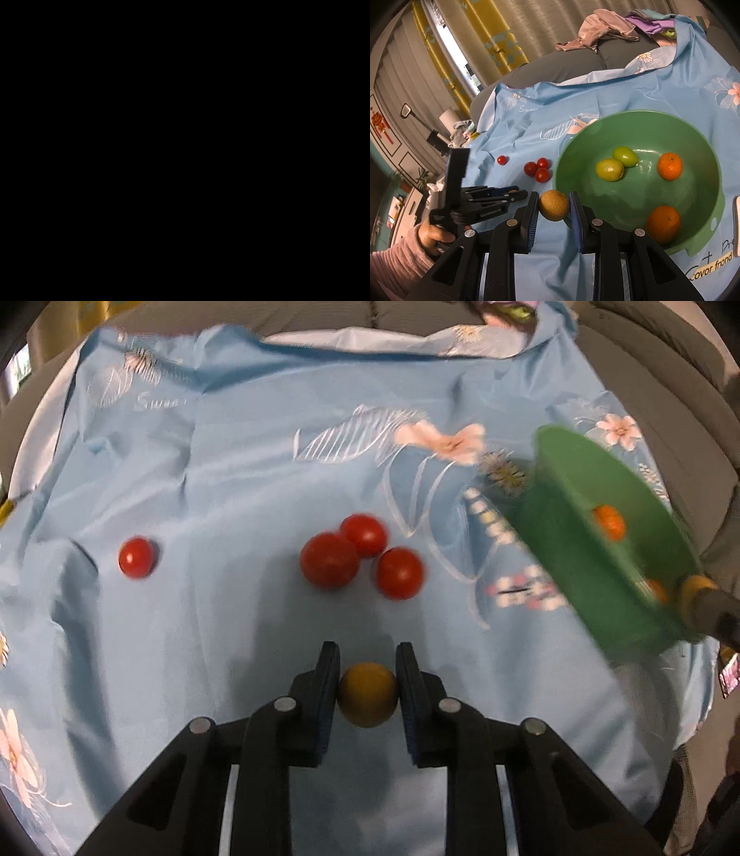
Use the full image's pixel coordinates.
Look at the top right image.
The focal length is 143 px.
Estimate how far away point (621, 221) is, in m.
0.16
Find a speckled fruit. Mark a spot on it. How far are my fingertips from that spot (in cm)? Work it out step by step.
Where the fingertips would meet: at (555, 198), depth ~ 12.9 cm
Speckled fruit: at (553, 205), depth ~ 10.4 cm
Forward = object depth - fingertip depth = 10.4 - 12.9 = -2.5 cm
Right of the fingertips ~ -0.1 cm
Down from the fingertips ~ -0.1 cm
Distance = sqrt(forward**2 + right**2 + down**2) = sqrt((-2.5)**2 + (-0.1)**2 + (-0.1)**2) = 2.5 cm
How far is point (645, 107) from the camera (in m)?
0.30
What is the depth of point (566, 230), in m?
0.16
